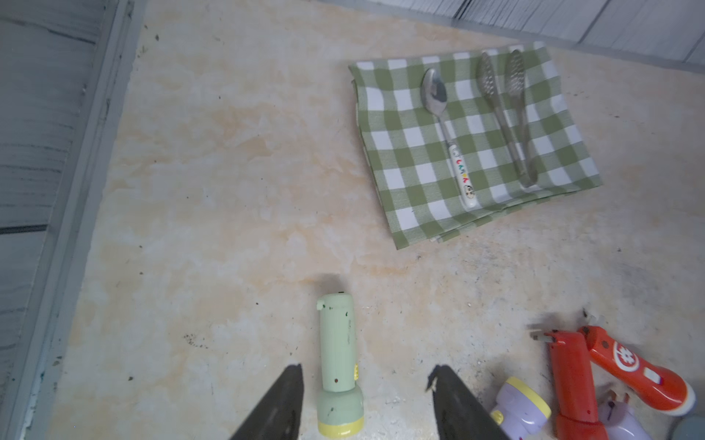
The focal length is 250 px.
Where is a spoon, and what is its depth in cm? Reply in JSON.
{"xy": [434, 96], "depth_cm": 32.2}
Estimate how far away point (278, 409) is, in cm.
7.0
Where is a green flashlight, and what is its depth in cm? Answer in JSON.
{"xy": [341, 420], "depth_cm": 22.4}
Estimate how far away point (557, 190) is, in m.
0.327
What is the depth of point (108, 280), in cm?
24.7
